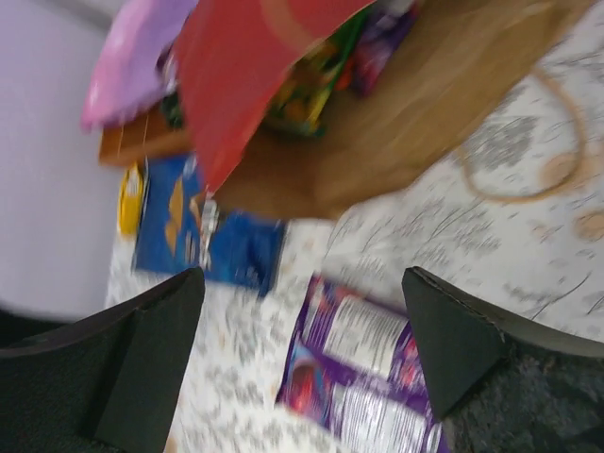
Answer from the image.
- Find the distance between the brown paper at (468, 49) and the camera.
- 30.1 cm.
- Along the tool's pointing axis, how far past the tip is the purple pkt at (353, 375)?
- 1.9 cm.
- In the left-right direction, how far is the brown paper at (468, 49) from the fingers?
- Right 13.4 cm.
- Euclidean distance, fingertips → the purple packet at (389, 24)?
- 28.7 cm.
